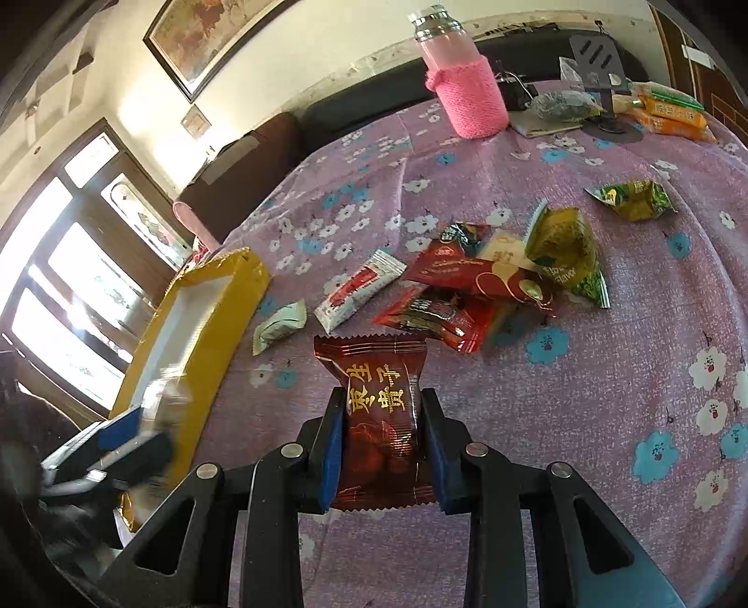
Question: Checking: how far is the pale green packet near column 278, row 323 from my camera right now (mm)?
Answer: 210 mm

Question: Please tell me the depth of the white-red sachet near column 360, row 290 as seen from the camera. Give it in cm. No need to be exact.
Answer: 19 cm

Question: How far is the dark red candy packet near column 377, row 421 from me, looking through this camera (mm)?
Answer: 97 mm

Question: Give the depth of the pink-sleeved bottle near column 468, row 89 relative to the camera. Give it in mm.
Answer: 234 mm

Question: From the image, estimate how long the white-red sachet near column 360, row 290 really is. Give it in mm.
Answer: 72 mm

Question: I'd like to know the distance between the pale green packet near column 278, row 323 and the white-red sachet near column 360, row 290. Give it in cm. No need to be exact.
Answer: 7 cm

